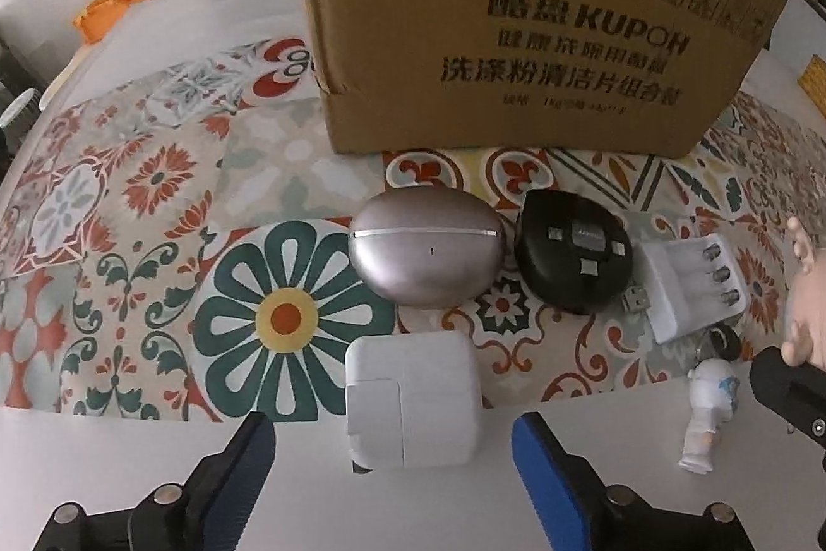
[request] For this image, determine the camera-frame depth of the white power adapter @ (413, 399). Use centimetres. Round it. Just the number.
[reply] 12
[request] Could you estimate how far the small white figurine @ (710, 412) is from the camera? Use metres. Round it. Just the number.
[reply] 0.12
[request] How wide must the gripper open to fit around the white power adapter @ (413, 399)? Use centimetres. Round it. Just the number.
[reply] 4
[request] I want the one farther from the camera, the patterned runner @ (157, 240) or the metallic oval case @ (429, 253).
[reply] patterned runner
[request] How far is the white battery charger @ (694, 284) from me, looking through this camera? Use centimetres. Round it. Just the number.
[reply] 15
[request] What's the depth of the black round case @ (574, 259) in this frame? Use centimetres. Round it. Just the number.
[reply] 14
